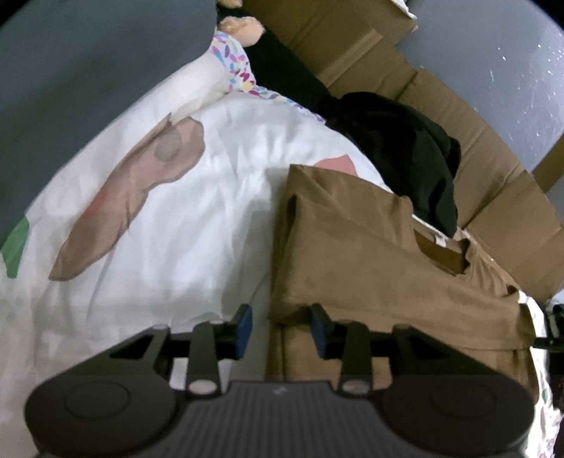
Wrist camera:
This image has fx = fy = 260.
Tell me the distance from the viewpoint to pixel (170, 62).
0.158 metres
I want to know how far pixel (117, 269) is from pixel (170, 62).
0.168 metres
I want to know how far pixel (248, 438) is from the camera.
0.042 metres
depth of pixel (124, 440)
0.035 metres
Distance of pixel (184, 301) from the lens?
0.174 metres
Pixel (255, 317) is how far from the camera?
0.187 metres
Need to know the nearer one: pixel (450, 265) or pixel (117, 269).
pixel (117, 269)
